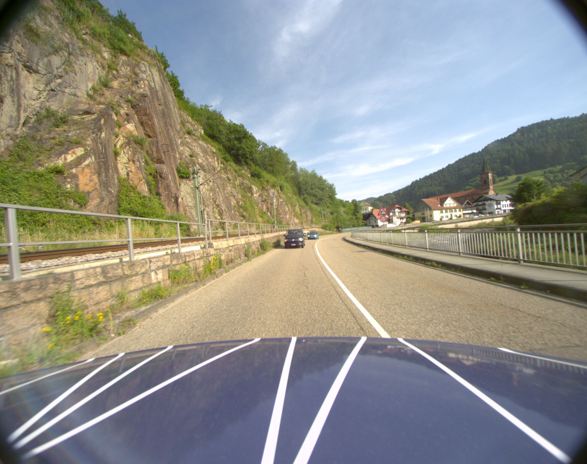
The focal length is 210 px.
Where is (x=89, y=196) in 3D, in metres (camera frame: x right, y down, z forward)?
(-13.25, -2.43, 13.30)

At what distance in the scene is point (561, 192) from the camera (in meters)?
33.2

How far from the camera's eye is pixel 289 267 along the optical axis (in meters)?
10.1

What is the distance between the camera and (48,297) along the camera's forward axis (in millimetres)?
3058

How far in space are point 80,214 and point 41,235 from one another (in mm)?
2833

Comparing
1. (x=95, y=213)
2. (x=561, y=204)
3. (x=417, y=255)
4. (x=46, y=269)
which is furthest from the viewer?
(x=561, y=204)

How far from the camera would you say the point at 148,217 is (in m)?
17.5

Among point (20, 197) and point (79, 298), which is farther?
point (20, 197)

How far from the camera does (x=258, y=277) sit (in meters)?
7.86

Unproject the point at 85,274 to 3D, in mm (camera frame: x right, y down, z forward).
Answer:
(-4364, 833, 4307)

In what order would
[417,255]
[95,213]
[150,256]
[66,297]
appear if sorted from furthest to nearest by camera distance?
1. [95,213]
2. [417,255]
3. [150,256]
4. [66,297]

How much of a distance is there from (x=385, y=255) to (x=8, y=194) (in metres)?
19.7

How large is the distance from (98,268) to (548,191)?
67070 mm

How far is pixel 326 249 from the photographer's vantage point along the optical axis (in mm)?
16912

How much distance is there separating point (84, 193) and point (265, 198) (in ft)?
121

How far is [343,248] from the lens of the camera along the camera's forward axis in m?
17.5

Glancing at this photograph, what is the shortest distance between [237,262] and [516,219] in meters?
54.7

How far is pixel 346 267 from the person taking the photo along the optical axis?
858 centimetres

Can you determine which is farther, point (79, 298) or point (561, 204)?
point (561, 204)

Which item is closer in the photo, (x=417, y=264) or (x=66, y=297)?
(x=66, y=297)

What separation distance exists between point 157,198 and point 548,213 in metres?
57.6

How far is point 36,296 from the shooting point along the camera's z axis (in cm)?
291

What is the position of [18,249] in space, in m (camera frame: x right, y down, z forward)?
(-11.21, 0.60, 8.37)
